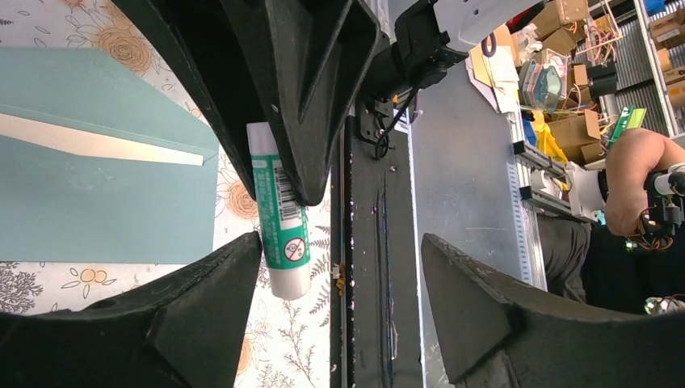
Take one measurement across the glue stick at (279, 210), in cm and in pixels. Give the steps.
Physical size ≈ 1.8 cm
Endpoints: (259, 213), (303, 207)
Apparent size = sqrt((303 - 259)^2 + (213 - 207)^2) = 44 px
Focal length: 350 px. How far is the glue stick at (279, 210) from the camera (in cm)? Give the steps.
Depth = focal length * physical size / apparent size = 350 * 1.8 / 44 = 14.3 cm
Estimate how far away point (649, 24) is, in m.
3.144
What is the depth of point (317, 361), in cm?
36.9
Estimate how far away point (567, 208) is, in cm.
90.9
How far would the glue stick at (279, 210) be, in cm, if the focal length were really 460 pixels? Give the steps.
Depth = focal length * physical size / apparent size = 460 * 1.8 / 44 = 18.8 cm
